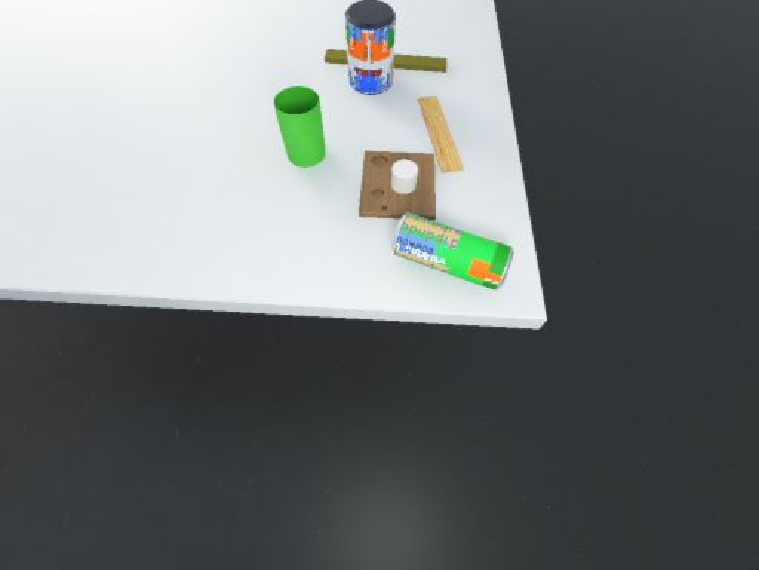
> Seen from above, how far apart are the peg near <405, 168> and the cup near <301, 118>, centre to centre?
About 6.1 inches
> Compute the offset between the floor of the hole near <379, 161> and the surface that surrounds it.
About 0.2 inches
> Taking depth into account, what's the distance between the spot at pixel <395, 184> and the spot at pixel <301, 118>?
About 5.7 inches
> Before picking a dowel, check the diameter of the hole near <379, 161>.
About 1.0 inches
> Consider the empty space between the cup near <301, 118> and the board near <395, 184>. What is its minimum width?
About 2.2 inches
